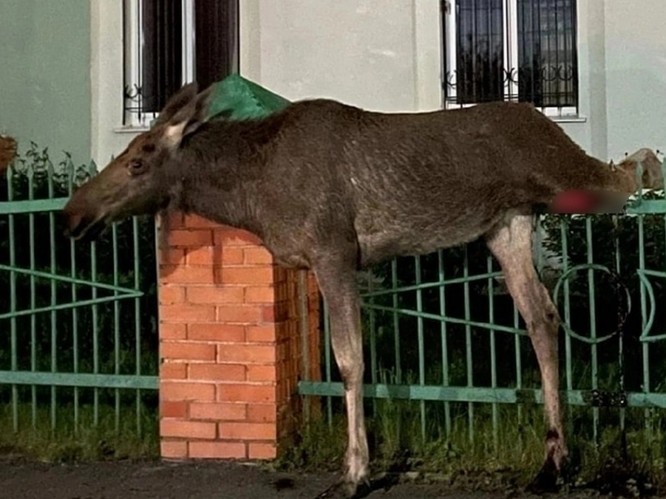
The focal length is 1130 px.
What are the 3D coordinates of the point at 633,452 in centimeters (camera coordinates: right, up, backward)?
(143, -97, -535)

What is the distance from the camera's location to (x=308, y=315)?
19.8ft

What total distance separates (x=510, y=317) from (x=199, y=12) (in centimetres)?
613

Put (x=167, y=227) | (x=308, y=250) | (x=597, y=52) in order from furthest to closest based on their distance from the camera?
(x=597, y=52)
(x=167, y=227)
(x=308, y=250)

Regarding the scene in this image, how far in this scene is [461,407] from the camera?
6.25 meters

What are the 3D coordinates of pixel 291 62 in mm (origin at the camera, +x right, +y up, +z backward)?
(-420, 1905, -11509)

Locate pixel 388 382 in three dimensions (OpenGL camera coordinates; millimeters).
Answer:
(321, -768, -6535)

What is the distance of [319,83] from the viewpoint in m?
11.4

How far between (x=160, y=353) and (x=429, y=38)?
6170 millimetres

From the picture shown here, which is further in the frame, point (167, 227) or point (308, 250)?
point (167, 227)

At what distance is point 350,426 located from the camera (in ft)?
16.7

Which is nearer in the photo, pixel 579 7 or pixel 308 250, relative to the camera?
pixel 308 250

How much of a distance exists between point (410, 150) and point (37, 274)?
96.0 inches

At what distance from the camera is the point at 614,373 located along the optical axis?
22.2 feet

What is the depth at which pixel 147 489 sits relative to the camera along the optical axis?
5.42 metres

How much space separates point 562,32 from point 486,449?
21.9ft

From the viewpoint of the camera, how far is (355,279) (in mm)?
5023

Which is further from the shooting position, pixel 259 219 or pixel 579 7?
pixel 579 7

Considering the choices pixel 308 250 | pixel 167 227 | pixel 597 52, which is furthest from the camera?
pixel 597 52

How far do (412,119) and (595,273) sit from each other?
223 centimetres

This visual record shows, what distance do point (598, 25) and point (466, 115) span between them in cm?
623

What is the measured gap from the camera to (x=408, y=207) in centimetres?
506

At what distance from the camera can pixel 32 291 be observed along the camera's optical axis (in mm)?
6687
